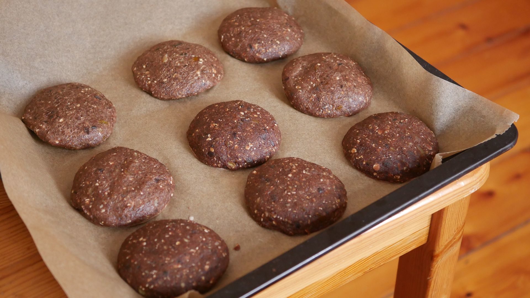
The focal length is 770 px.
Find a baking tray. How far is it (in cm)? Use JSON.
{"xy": [371, 211], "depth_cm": 58.5}
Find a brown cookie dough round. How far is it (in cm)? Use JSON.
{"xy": [122, 188], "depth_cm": 63.4}
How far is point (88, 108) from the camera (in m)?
0.70
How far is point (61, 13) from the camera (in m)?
0.77
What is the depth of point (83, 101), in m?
0.71
